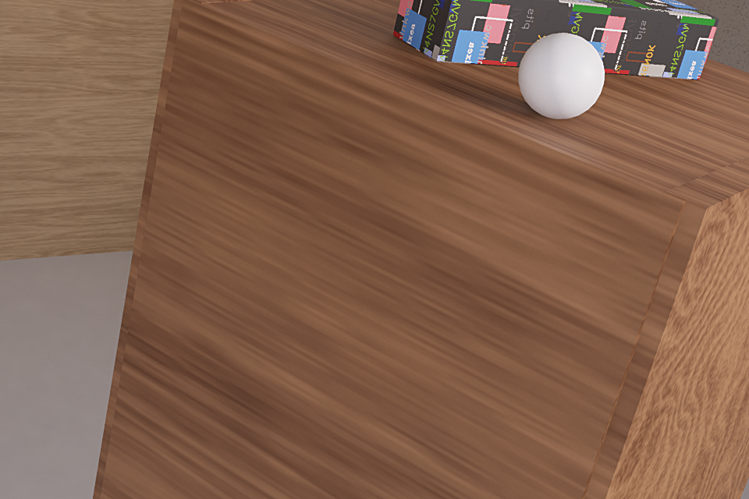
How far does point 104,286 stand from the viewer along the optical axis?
3459 mm

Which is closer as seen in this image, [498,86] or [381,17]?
[498,86]

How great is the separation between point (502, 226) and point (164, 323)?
22.1cm

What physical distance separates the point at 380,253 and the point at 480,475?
0.113 meters

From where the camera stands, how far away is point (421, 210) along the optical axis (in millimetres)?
571

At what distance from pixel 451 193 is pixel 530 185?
0.131ft

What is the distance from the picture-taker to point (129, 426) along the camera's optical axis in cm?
71.4

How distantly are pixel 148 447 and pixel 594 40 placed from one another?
332 millimetres

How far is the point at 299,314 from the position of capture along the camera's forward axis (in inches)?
24.60

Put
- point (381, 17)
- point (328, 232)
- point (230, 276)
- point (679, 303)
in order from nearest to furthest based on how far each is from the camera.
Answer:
point (679, 303) → point (328, 232) → point (230, 276) → point (381, 17)

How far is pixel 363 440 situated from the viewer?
61.7 cm

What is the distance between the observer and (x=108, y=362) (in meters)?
3.087

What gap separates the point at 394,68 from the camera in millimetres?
593

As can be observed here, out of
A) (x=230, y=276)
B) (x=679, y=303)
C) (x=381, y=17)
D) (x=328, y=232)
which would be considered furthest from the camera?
(x=381, y=17)

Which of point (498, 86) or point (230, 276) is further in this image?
point (230, 276)

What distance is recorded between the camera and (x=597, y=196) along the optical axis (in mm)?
520

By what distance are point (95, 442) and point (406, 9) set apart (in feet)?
7.472

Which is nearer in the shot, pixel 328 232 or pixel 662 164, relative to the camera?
pixel 662 164

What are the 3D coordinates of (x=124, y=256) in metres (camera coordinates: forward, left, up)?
(3.664, 0.728, -0.019)

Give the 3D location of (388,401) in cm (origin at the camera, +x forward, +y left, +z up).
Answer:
(60.3, -0.7, -7.3)

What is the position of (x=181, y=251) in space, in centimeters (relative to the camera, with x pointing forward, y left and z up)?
(66.3, 10.2, -0.1)

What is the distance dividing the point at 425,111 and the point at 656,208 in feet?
0.376

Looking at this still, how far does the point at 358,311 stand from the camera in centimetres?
60.3
